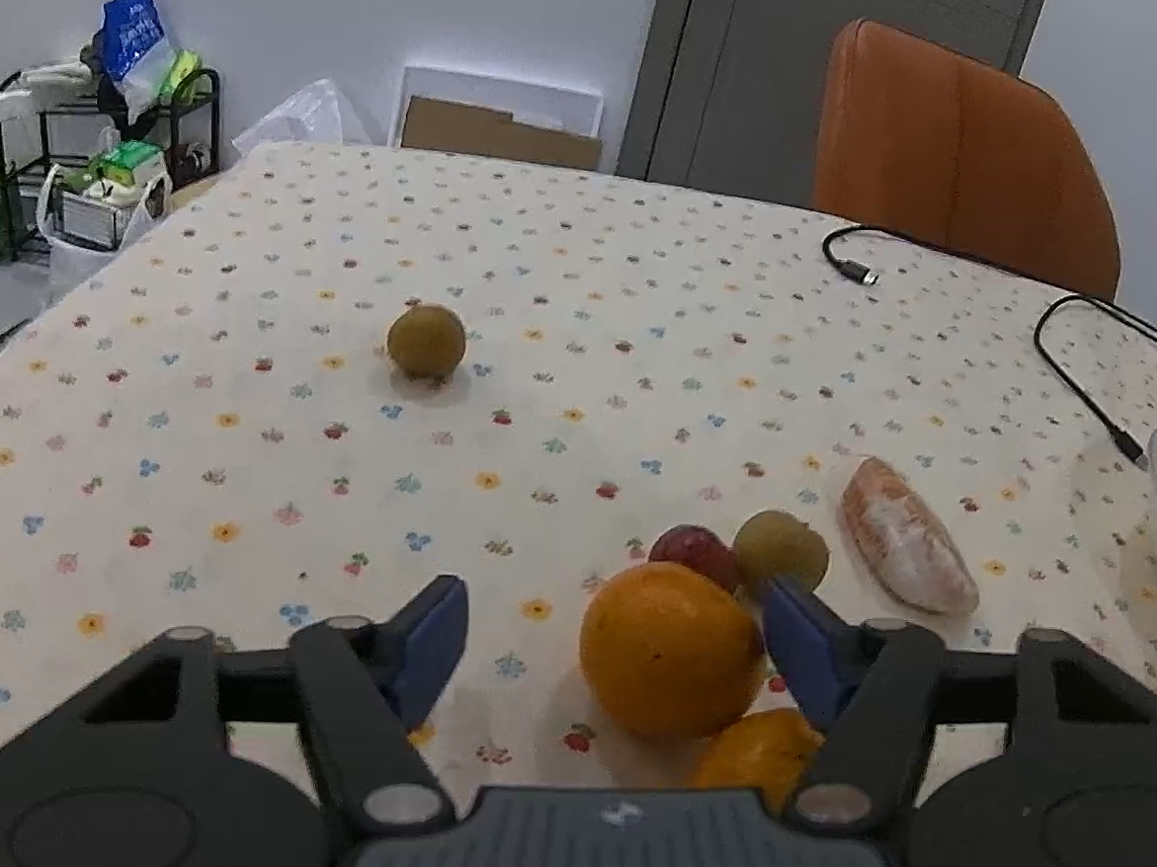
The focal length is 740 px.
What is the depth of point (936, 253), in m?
0.52
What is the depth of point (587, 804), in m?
0.06
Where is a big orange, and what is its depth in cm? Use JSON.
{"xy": [668, 650], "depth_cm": 15.0}
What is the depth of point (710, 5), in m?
1.43
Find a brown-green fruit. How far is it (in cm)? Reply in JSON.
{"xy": [427, 342], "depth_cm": 25.1}
